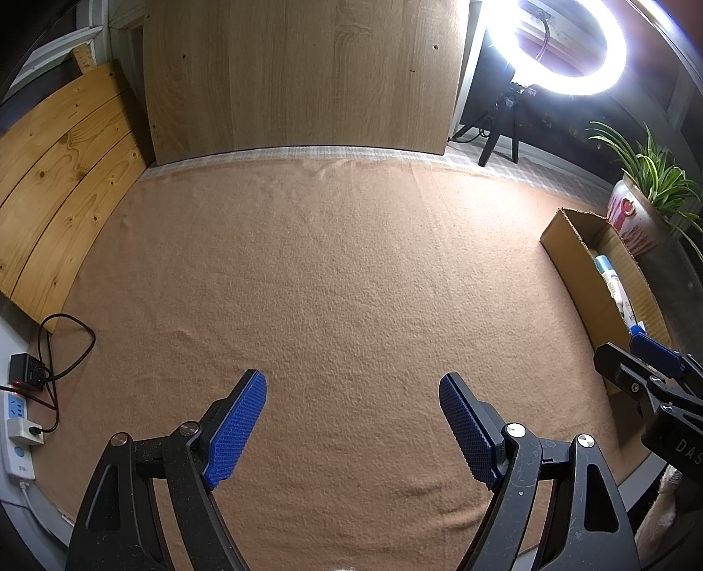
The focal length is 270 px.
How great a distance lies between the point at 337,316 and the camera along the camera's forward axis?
24.1 cm

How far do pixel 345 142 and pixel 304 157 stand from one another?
0.267ft

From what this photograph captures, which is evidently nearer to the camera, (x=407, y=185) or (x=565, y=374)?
(x=565, y=374)

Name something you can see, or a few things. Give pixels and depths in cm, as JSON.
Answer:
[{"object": "wooden board", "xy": [298, 74], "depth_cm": 31.3}]

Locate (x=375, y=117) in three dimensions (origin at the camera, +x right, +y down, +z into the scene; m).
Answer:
(0.036, -0.304, 0.380)

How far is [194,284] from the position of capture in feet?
0.806

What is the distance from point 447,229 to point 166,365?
34.2 cm

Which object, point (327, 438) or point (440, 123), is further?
point (440, 123)

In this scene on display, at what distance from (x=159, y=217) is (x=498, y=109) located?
1.985 feet

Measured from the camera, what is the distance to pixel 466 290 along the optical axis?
26.7cm

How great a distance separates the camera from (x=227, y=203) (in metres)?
0.314

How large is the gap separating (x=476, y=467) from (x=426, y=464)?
0.426 ft

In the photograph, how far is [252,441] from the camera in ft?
0.579

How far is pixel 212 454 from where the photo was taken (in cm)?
6.4

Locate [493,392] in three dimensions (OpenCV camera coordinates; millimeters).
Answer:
(126, 84, 210)

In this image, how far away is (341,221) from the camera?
306 mm

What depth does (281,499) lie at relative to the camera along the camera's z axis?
15.5 cm

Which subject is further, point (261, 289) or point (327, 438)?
point (261, 289)
